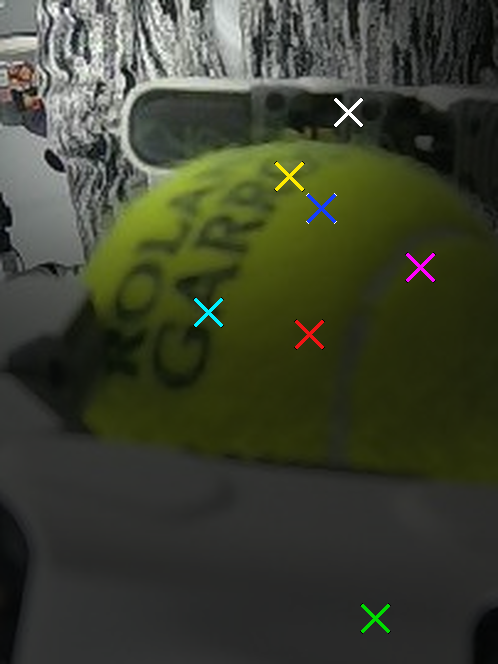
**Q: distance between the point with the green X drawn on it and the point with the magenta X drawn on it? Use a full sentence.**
Straight-line distance, the point with the green X drawn on it to the point with the magenta X drawn on it: 39 mm.

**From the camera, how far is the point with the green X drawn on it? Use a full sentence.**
From where the picture was taken, the point with the green X drawn on it is about 69 mm away.

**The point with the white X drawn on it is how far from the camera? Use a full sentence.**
In this image, the depth of the point with the white X drawn on it is roughly 202 mm.

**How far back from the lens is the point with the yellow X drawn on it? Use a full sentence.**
From the viewpoint of this photo, the point with the yellow X drawn on it is 107 mm away.

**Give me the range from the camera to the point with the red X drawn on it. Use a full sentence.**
The scene depth at the point with the red X drawn on it is 98 mm.

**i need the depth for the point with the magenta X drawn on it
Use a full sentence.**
In camera coordinates, the point with the magenta X drawn on it has a depth of 100 mm.

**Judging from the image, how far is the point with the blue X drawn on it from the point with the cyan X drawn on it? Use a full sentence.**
The straight-line distance between the point with the blue X drawn on it and the point with the cyan X drawn on it is 14 mm.

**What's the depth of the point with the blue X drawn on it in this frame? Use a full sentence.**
From the viewpoint of this photo, the point with the blue X drawn on it is 103 mm away.

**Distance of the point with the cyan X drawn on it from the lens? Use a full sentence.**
The point with the cyan X drawn on it has a depth from the camera of 100 mm.

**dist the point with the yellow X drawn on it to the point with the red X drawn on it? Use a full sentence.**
The distance of the point with the yellow X drawn on it from the point with the red X drawn on it is about 17 mm.

